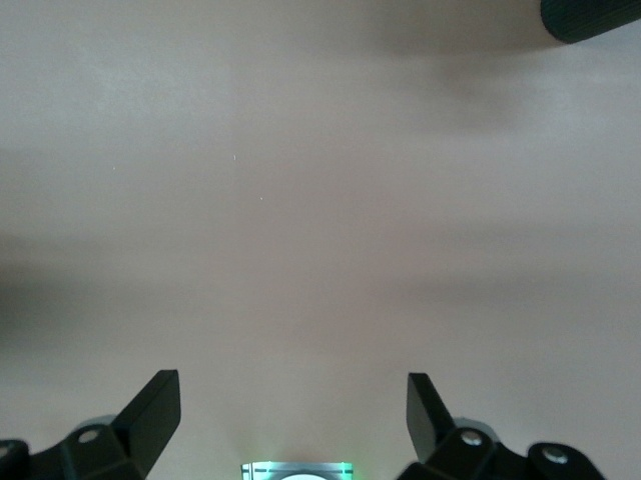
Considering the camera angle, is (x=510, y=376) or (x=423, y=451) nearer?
(x=423, y=451)

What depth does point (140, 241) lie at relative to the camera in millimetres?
575

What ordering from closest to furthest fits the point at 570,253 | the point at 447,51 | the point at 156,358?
the point at 447,51
the point at 570,253
the point at 156,358

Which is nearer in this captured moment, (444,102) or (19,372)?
(444,102)

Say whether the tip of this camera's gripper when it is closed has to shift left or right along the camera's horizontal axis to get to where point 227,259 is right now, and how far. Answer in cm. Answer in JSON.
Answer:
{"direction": "left", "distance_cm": 13.2}

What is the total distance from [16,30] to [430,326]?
0.708 metres

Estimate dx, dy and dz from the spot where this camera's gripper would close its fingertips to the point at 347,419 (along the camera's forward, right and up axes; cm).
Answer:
(49.3, 5.2, -24.3)

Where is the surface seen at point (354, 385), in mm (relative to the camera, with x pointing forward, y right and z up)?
(639, 51, -238)

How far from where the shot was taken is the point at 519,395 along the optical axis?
64.1 cm

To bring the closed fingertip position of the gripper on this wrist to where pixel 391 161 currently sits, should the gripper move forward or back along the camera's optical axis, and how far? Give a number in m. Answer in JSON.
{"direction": "forward", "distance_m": 0.379}

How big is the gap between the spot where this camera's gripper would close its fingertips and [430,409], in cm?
6.3

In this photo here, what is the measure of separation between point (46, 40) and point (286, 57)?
316 mm

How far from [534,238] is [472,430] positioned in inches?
21.19

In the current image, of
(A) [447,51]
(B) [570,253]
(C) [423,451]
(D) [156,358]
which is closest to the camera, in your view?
(C) [423,451]

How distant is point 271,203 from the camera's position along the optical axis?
55.9cm

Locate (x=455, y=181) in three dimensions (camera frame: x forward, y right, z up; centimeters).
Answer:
(54.9, 18.8, 8.5)

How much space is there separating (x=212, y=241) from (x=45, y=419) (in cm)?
44.7

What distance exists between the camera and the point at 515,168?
0.544m

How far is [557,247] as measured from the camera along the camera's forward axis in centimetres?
57.4

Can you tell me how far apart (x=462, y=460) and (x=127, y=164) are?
0.571m

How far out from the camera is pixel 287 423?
66.0cm

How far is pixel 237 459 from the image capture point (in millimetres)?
681

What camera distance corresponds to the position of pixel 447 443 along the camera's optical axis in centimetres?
10.6

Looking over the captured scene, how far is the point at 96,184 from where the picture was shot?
553 mm

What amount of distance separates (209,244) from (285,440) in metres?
0.369

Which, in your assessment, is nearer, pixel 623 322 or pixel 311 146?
pixel 311 146

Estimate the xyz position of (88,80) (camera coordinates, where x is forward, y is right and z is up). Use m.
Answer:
(0.517, -0.315, 0.217)
